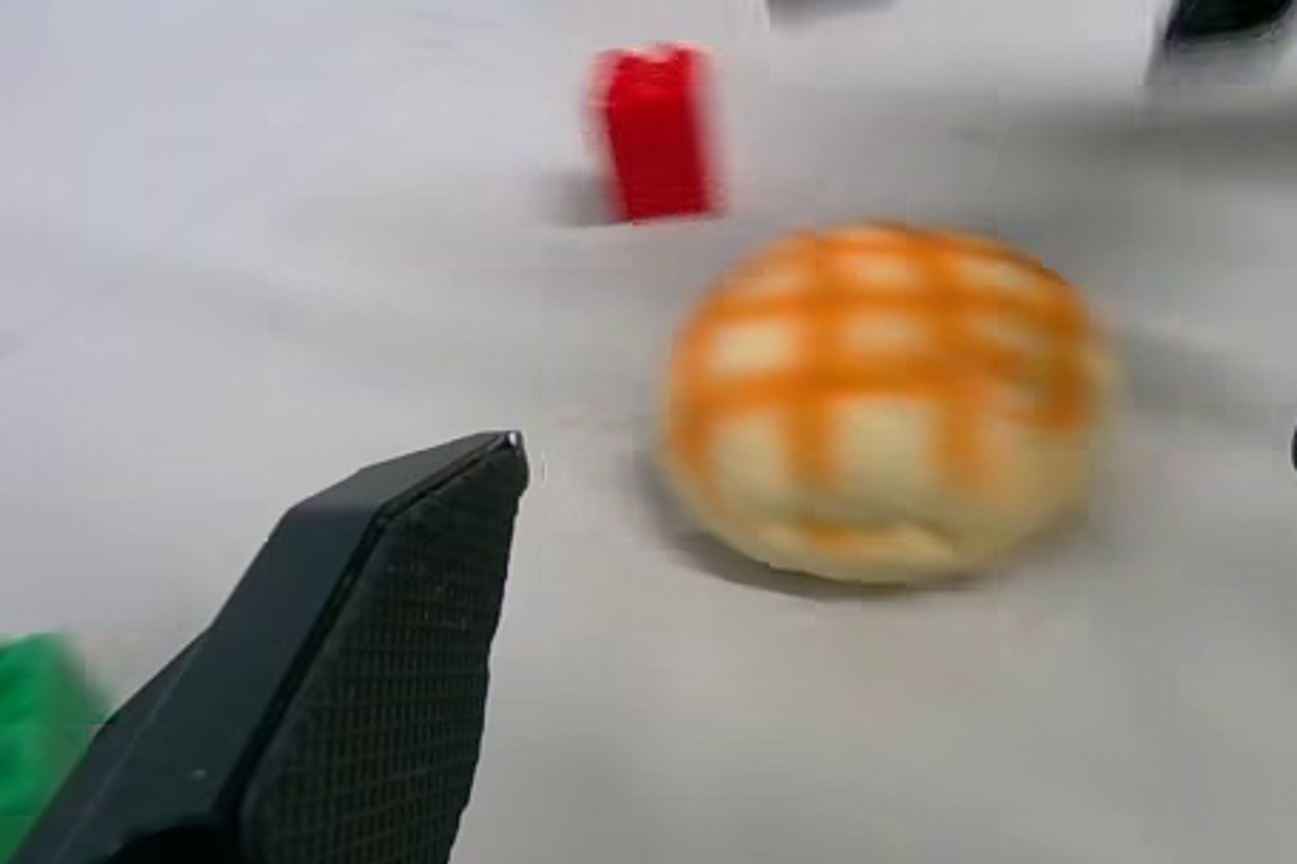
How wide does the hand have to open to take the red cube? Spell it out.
Three centimetres
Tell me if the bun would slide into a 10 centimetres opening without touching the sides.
Yes
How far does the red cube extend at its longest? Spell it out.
Five centimetres
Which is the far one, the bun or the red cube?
The red cube
